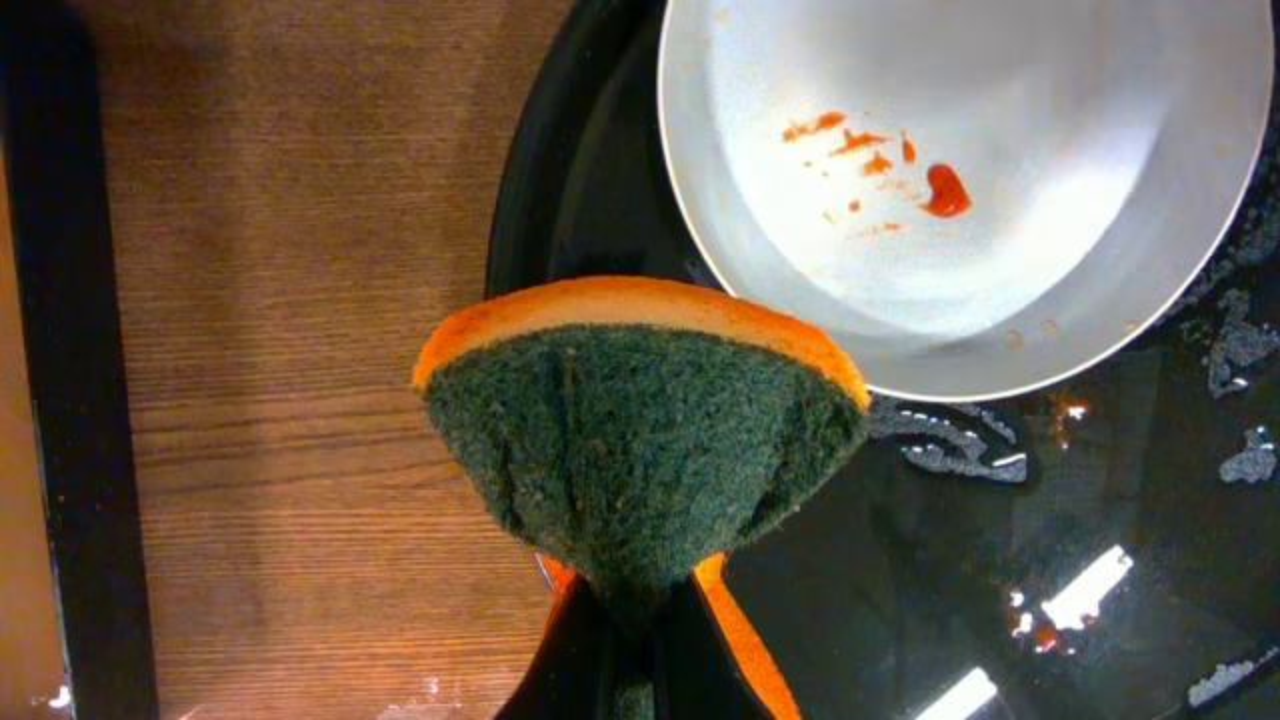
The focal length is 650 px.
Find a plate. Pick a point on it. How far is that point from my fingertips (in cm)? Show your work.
Where the fingertips would meet: at (636, 592), depth: about 9.5 cm
Plate: at (1003, 181), depth: about 21.4 cm
Forward = object depth - fingertip depth = 21.4 - 9.5 = 11.9 cm
Right of the fingertips: about 12.0 cm
Down from the fingertips: about -9.4 cm
Straight-line distance = sqrt(forward^2 + right^2 + down^2) = sqrt(11.9^2 + 12.0^2 + (-9.4)^2) = 19.3 cm
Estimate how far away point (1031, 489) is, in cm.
23.0
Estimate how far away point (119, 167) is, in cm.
20.4
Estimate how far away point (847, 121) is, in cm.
20.9
